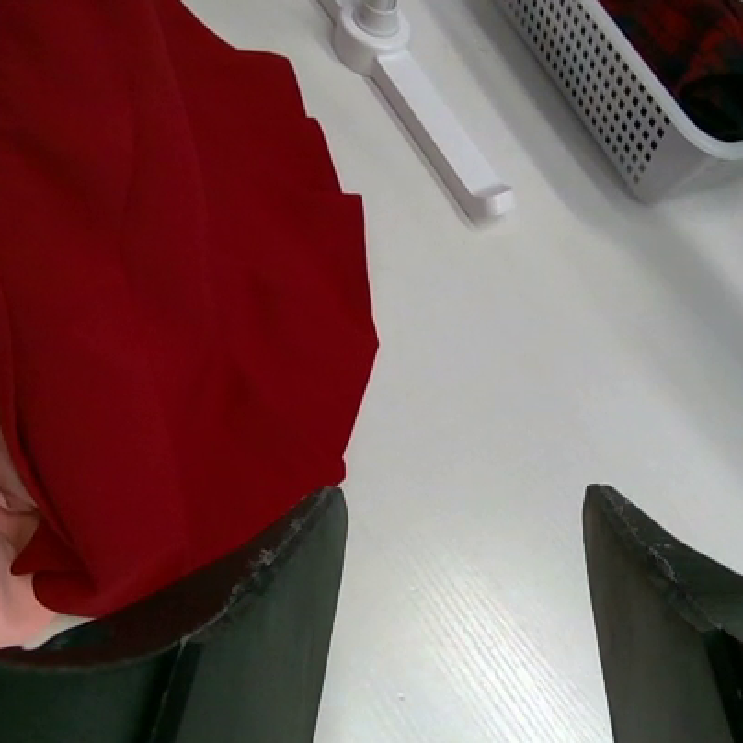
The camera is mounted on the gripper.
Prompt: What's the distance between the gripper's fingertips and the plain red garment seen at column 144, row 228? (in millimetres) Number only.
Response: 190

